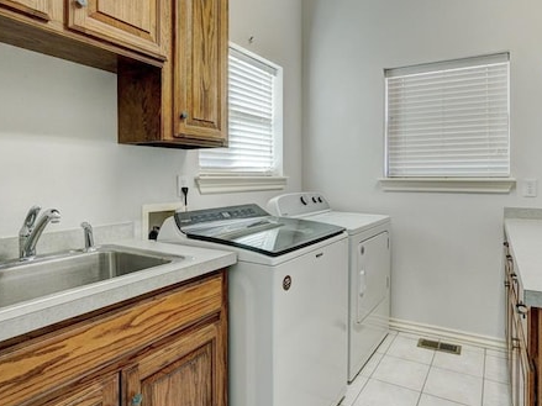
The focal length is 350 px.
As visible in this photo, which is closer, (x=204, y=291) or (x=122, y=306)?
(x=122, y=306)

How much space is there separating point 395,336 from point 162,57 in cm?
242

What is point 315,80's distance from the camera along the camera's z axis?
3.02 meters

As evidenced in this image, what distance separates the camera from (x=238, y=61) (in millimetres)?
2450

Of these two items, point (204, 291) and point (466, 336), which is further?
point (466, 336)

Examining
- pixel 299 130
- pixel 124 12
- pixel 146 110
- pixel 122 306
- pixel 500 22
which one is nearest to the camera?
pixel 122 306

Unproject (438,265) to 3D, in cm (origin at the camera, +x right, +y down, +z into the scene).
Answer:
(125, 47, 250)

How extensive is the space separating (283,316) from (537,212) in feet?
6.10

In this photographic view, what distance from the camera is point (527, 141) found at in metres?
2.11

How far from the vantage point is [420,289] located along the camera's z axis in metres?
2.59

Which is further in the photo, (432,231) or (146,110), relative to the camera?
(432,231)

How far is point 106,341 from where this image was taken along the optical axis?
1.07 m

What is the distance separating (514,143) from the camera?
84.9 inches

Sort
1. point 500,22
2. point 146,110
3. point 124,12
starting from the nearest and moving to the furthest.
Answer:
point 124,12
point 146,110
point 500,22

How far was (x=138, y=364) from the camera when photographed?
3.84 feet

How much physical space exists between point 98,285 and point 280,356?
74 centimetres

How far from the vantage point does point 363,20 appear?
2738mm

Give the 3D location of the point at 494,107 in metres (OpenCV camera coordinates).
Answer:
(1.57, -0.67, 2.25)

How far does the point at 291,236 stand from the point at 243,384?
643 millimetres

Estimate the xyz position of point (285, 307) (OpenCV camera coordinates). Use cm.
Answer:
(7, 42, 145)

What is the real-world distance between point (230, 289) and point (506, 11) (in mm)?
2482

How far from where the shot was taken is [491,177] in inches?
89.3

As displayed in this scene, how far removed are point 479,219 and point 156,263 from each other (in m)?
2.08
